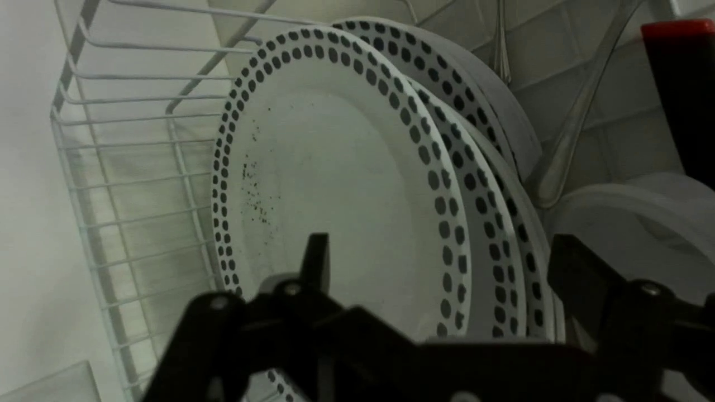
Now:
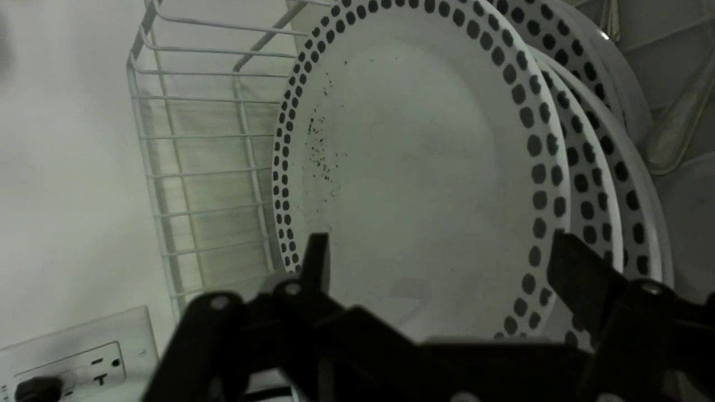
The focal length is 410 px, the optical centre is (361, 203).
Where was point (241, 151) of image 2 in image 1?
[179, 192]
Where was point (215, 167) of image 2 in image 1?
[154, 210]
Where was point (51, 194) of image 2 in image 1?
out of view
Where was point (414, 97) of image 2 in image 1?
[332, 141]
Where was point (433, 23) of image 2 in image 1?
[338, 71]
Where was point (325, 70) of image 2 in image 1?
[252, 117]
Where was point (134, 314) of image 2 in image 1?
[77, 370]
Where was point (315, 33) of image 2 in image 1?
[238, 83]
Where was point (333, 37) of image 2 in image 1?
[254, 86]
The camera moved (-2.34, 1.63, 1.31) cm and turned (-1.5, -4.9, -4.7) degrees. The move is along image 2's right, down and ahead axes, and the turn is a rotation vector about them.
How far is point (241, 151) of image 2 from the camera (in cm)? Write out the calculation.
Match in image 1: (179, 192)
Lens distortion: small
Without the rotation = (179, 192) rotated by (1.5, 4.9, 4.7) degrees = (221, 169)
Parallax in x = 221 - 241 = -20 px
Pixels from centre = 221 - 361 = -140 px
Depth = (focal length × move right - pixels from centre × move ahead) / parallax = (410 × (-2.34) - (-140) × 1.31) / (-20) = (-959.4 - (-183.4)) / (-20) = -776 / (-20) = 38.8 cm
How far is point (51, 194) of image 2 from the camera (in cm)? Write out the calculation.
Match in image 1: out of view, so can't triangulate
Depth ≈ 32.4 cm
